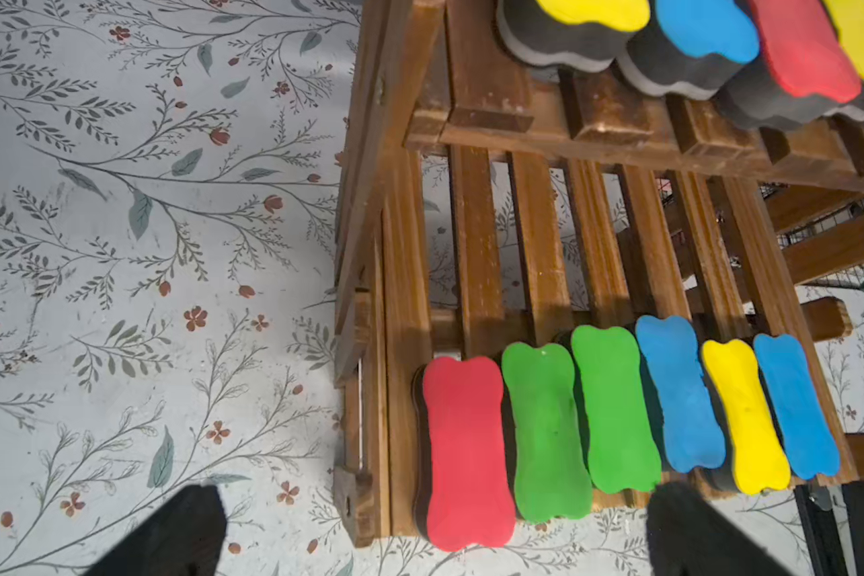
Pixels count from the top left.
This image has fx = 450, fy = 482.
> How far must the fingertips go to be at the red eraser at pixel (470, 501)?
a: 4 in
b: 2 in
a: 4 in
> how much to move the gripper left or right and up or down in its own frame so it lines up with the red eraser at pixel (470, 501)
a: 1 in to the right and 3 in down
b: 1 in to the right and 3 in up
a: 1 in to the right and 3 in down
